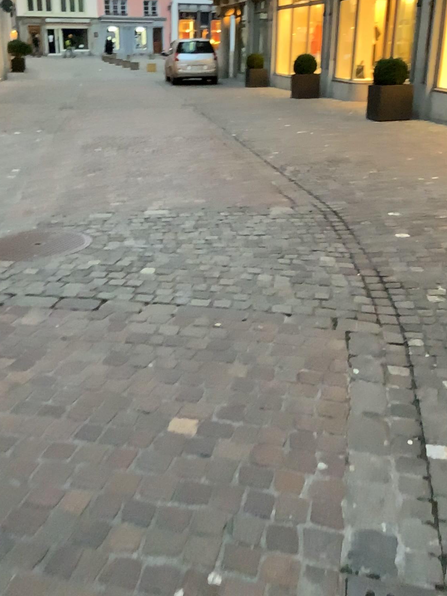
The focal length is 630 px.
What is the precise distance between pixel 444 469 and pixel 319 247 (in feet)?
7.90

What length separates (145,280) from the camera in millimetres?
3645

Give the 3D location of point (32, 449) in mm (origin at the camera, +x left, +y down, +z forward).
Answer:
(634, 500, 2102)

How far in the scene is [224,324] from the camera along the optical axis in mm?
3082

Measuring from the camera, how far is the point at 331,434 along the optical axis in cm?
225

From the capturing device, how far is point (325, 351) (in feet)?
9.36

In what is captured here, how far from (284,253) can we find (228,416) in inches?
79.9

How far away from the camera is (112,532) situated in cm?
176

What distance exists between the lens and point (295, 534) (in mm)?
1792

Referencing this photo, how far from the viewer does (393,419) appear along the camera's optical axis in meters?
2.35

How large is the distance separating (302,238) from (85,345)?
213 centimetres

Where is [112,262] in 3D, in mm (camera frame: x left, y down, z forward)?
(696, -224, 3934)

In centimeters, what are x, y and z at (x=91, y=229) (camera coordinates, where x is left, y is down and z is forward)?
(97, -50, 459)

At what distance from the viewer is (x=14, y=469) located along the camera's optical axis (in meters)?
2.00

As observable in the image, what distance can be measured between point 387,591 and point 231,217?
142 inches

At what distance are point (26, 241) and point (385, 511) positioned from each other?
3.22 metres

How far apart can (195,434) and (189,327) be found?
2.95ft

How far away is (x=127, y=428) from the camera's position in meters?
2.23
